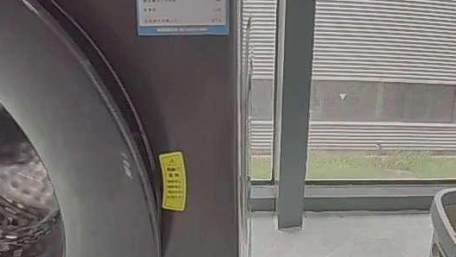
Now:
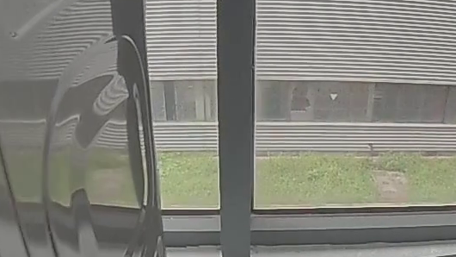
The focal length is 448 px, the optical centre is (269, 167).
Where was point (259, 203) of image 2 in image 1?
[310, 174]
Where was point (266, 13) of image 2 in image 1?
[318, 7]
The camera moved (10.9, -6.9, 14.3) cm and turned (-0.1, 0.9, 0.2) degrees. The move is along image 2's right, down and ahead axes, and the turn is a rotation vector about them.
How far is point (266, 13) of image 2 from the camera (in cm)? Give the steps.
Same point in image 1: (318, 7)
Lens distortion: too large to triangulate
Depth by eye ≈ 90.8 cm
